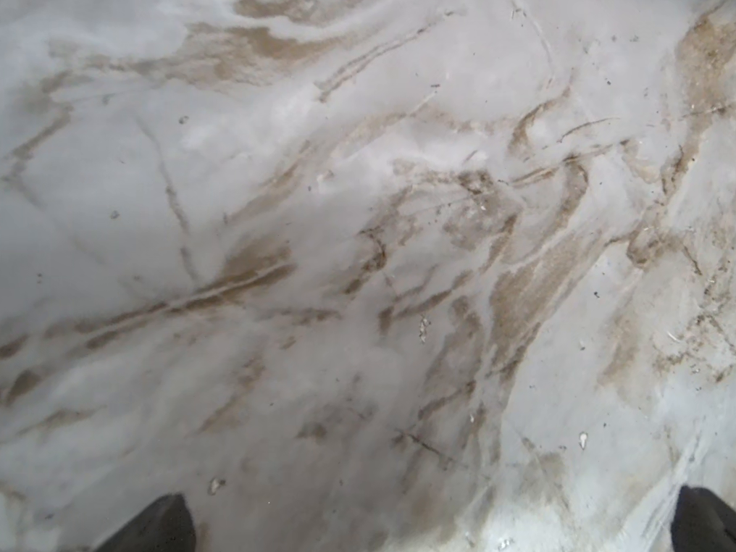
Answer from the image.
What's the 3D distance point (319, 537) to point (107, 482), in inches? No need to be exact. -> about 2 in
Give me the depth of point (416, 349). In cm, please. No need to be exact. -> about 14 cm
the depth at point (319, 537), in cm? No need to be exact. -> about 13 cm
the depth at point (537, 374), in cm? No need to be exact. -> about 15 cm
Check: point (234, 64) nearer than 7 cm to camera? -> nope
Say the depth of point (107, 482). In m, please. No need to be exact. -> about 0.13 m
